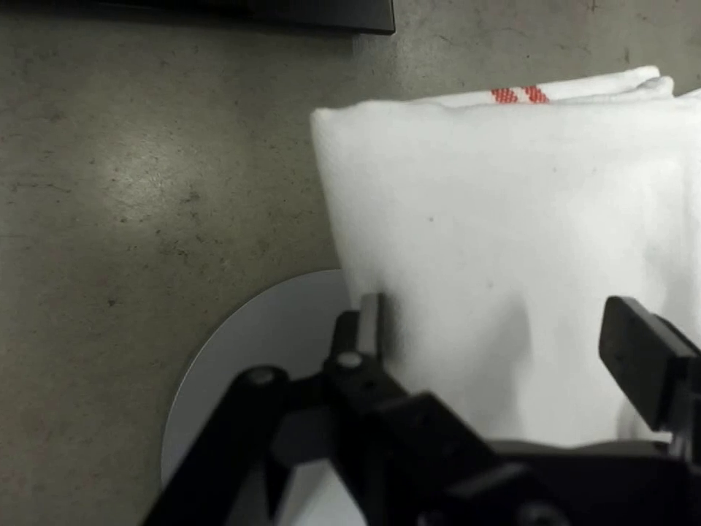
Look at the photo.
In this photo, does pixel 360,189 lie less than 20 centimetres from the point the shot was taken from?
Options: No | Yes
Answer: Yes
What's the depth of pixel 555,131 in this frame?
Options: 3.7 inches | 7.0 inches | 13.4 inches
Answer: 7.0 inches
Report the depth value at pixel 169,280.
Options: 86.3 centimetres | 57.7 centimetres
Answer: 86.3 centimetres
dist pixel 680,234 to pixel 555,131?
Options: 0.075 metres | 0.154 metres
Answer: 0.075 metres
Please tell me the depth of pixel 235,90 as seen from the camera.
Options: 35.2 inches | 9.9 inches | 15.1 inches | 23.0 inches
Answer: 35.2 inches
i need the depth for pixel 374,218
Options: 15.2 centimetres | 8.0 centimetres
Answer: 15.2 centimetres
